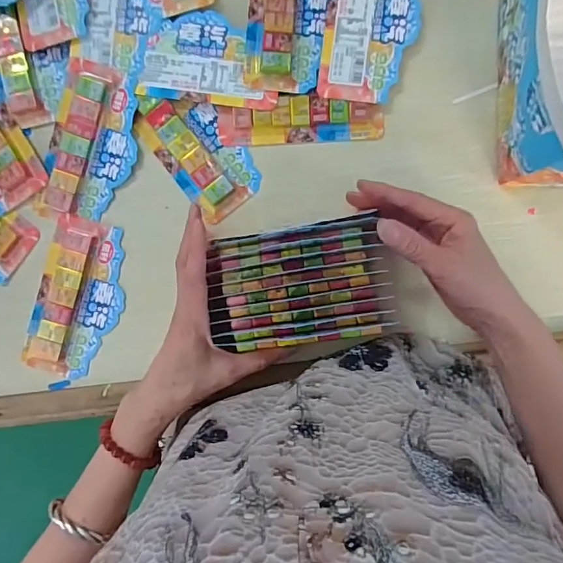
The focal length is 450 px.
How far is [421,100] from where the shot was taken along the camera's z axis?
1.317 ft

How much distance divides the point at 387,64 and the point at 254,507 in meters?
0.358

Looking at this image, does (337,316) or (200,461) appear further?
(337,316)

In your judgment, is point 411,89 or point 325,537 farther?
point 411,89

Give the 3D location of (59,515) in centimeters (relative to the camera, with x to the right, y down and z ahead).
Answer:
(-16.2, 17.0, 33.1)

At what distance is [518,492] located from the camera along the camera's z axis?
0.289 metres

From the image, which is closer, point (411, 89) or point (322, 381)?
point (322, 381)

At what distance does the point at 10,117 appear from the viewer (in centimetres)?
40.2

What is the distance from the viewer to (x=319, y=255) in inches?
14.78

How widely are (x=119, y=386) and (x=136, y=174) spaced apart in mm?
193

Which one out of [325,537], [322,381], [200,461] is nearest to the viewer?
[325,537]

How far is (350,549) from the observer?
189 millimetres

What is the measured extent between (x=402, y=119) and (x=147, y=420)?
33.2cm

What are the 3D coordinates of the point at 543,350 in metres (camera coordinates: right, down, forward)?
(0.187, 0.049, 0.332)

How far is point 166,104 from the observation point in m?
0.401

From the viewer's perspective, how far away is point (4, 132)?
1.315 feet

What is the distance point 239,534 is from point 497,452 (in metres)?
0.187

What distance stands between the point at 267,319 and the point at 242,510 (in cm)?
18.1

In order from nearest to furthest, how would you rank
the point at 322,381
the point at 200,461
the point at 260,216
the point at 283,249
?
the point at 200,461
the point at 322,381
the point at 283,249
the point at 260,216

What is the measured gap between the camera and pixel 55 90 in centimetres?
40.4

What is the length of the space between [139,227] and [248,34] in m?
0.197

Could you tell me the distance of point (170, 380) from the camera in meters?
0.358

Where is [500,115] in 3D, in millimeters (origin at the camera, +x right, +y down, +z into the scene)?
(190, -145, 398)
